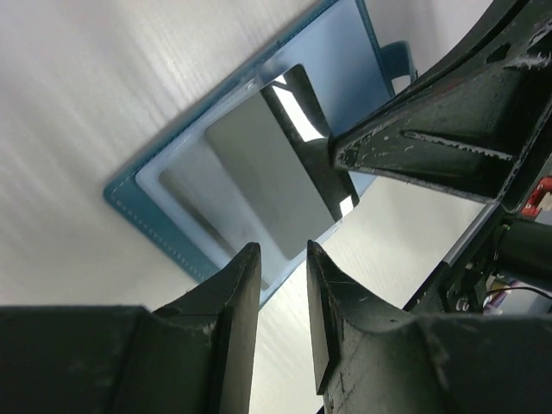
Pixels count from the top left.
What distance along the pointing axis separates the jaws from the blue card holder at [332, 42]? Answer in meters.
About 0.093 m

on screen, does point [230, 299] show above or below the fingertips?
Below

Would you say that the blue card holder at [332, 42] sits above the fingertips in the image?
Yes

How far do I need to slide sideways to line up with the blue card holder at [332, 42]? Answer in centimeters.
Right by 2.5 cm

